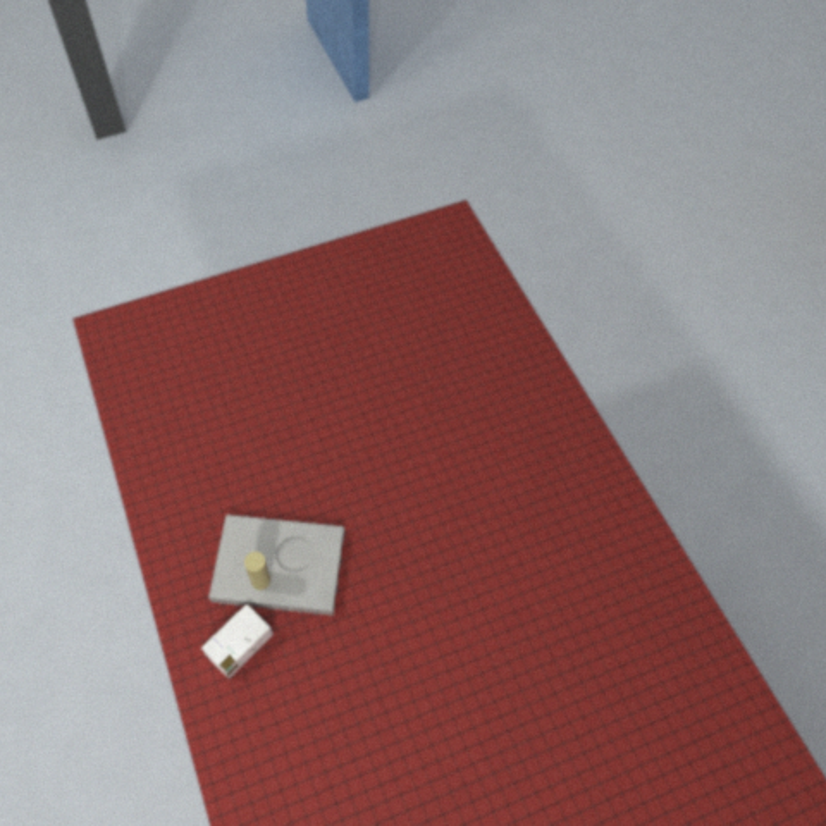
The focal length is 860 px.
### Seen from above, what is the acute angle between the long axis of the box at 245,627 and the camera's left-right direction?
48 degrees

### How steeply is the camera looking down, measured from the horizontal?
59 degrees

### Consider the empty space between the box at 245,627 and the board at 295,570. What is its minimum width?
0.8 cm

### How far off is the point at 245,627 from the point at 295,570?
10.1 cm

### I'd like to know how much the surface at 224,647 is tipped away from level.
0 degrees

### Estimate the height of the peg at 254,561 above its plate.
6.8 cm

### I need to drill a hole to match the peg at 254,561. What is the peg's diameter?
2.6 cm

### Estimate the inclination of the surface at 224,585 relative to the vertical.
90 degrees

